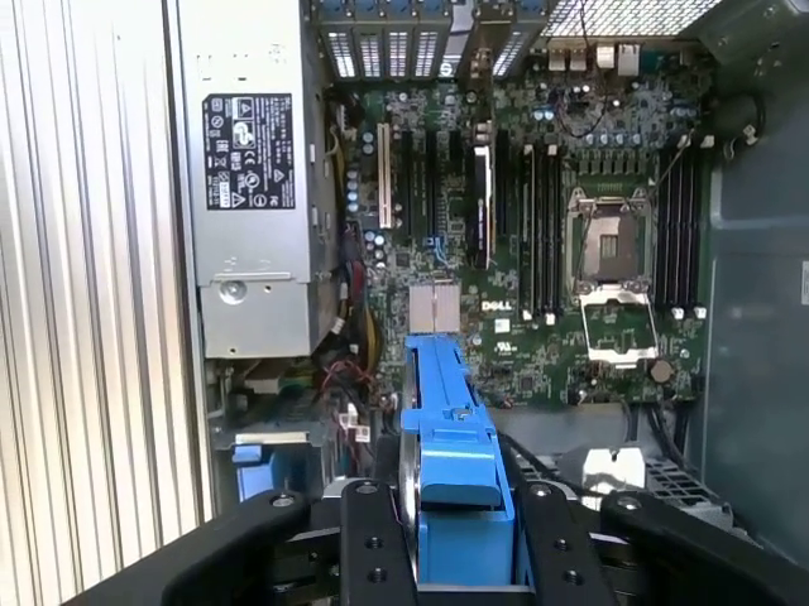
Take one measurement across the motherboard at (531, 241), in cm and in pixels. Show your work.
True span ≈ 28.6 cm
Edges: (525, 73), (537, 404)
Apparent span = √((537 - 525)² + (404 - 73)²) = 331 px
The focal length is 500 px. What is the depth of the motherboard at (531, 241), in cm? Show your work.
Distance = focal length × true span / apparent span = 500 × 28.6 / 331 = 43.2 cm
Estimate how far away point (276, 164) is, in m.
0.280
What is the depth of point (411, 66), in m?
0.383
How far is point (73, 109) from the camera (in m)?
0.432
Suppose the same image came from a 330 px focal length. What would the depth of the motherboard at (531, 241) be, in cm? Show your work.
Distance = focal length × true span / apparent span = 330 × 28.6 / 331 = 28.5 cm
